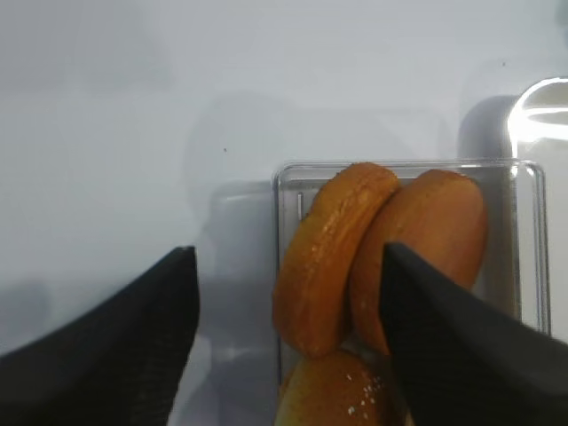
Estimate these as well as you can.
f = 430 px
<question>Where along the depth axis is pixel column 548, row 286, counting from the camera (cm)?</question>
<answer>Around 26.4cm</answer>
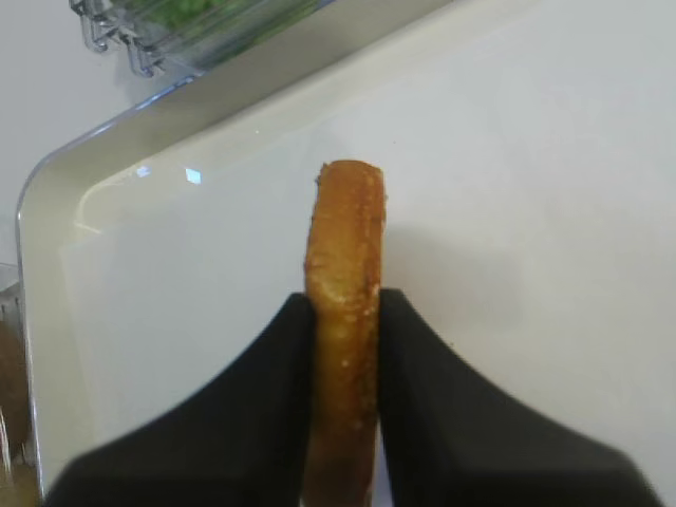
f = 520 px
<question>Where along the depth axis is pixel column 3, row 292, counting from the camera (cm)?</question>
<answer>Around 26.8cm</answer>
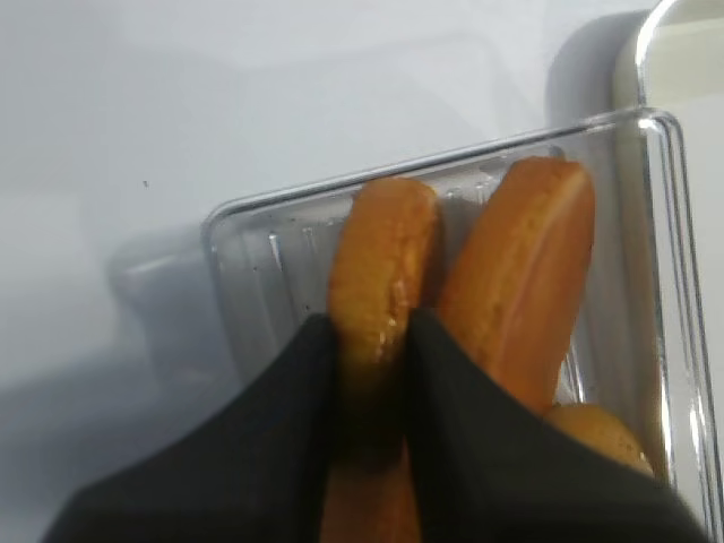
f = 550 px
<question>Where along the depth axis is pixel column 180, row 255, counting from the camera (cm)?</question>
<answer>Around 18.7cm</answer>
